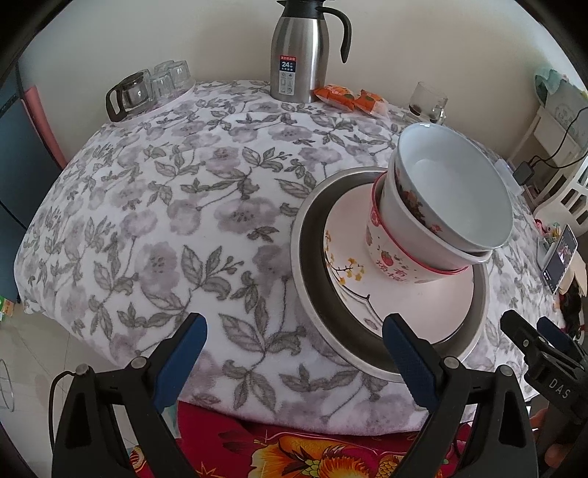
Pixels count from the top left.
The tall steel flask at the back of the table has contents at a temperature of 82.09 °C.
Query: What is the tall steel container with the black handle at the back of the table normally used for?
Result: It is normally used to keep drinks hot or cold and to pour them.
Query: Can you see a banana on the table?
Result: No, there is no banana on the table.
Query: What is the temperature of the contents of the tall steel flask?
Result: 82.09 °C
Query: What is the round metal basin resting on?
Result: The metal basin is resting on the table covered with a floral tablecloth.
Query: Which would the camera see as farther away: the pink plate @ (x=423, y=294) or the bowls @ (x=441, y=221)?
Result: the pink plate
